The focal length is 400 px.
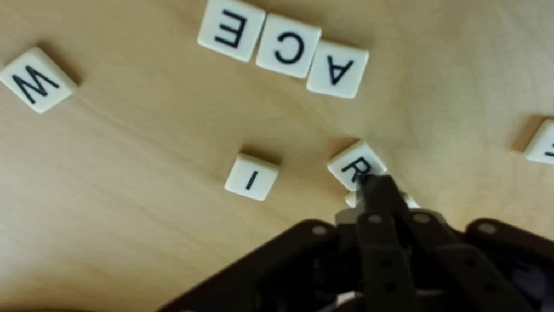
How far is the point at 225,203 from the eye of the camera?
185 mm

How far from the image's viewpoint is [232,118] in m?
0.158

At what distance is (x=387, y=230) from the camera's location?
4.71 inches

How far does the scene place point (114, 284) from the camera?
0.218 metres

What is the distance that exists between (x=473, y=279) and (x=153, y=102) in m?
0.123

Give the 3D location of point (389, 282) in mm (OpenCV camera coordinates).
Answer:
(25, 29, 90)

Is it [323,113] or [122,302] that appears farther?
[122,302]

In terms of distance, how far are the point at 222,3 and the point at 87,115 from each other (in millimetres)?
70

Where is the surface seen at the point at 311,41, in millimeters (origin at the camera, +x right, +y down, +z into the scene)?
(12, -39, 135)

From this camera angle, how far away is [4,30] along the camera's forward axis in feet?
0.461

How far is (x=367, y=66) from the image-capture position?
0.145 metres

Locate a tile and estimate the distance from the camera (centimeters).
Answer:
[338, 68], 14.0 centimeters

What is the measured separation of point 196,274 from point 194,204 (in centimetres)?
5.0

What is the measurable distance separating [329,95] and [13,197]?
5.66 inches

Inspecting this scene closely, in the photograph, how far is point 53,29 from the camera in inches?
5.50

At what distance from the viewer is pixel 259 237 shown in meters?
0.197
